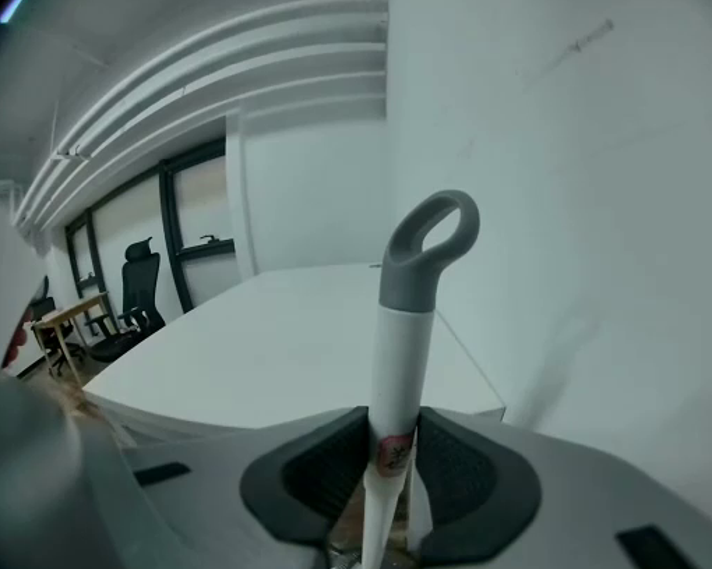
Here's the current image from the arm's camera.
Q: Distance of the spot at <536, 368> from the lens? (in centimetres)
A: Approx. 10.6 centimetres
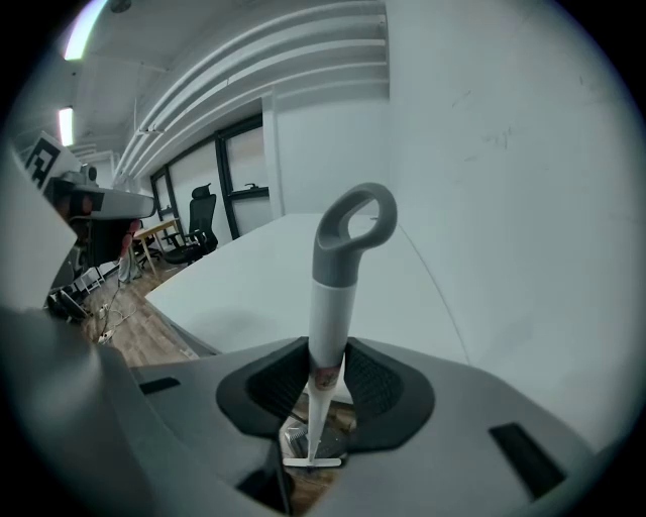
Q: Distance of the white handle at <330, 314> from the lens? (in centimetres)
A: Approx. 7.8 centimetres
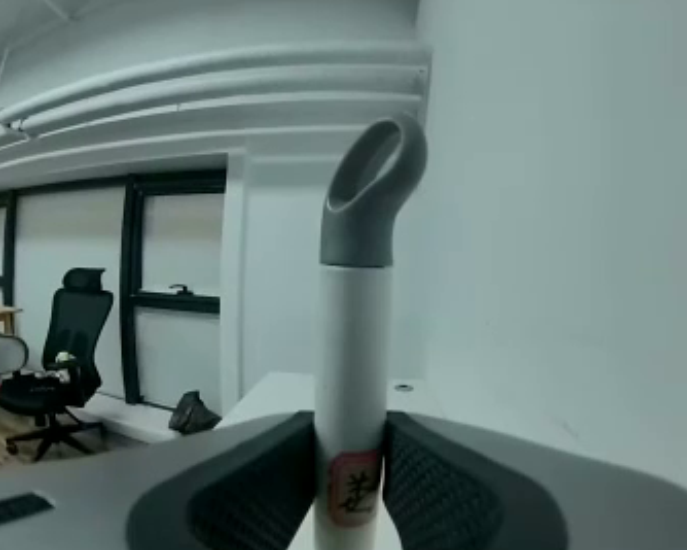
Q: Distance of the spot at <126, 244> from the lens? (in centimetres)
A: Approx. 200.6 centimetres
